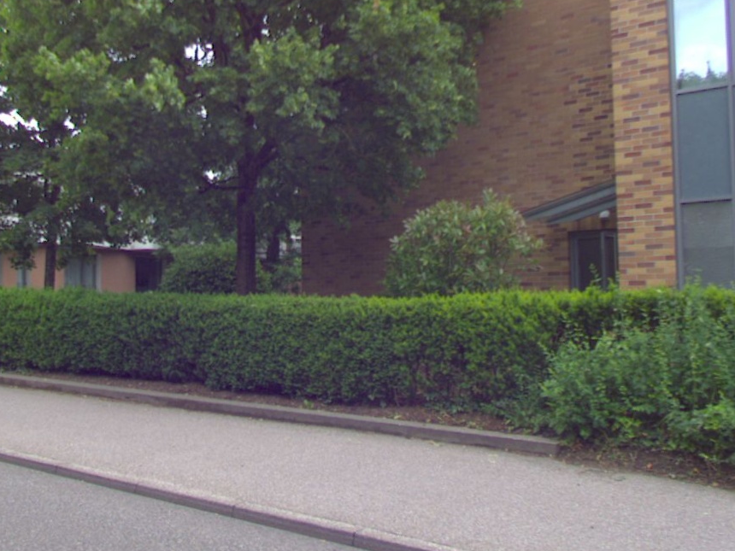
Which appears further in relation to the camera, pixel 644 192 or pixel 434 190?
pixel 434 190

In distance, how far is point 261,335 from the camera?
33.5 ft

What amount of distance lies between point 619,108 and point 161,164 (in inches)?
268

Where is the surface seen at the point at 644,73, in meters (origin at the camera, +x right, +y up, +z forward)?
(3.93, 2.85, 13.21)

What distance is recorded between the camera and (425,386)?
9.18 m

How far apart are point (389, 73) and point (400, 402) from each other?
4.69 metres

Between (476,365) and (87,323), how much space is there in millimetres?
5805

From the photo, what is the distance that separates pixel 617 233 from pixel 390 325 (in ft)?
23.5

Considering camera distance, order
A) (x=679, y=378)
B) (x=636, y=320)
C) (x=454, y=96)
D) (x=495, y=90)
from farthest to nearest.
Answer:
(x=495, y=90) > (x=454, y=96) > (x=636, y=320) > (x=679, y=378)

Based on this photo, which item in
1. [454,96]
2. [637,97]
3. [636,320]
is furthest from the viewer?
[637,97]

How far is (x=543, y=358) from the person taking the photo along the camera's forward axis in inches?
351

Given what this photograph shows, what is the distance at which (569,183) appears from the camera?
15682mm

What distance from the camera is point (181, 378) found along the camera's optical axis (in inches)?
436

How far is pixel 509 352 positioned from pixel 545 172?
7844mm

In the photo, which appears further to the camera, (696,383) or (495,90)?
(495,90)

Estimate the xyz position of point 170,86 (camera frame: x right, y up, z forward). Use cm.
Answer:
(-247, 231, 1040)

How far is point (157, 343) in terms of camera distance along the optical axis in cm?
1123

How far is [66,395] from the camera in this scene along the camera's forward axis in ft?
37.4

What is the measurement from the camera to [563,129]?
1572 centimetres

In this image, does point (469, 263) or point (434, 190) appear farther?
point (434, 190)

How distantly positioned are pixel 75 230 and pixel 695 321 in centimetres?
1645

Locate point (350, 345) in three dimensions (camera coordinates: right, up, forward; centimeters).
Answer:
(-21, -75, 958)

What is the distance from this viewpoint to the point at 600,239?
1552cm
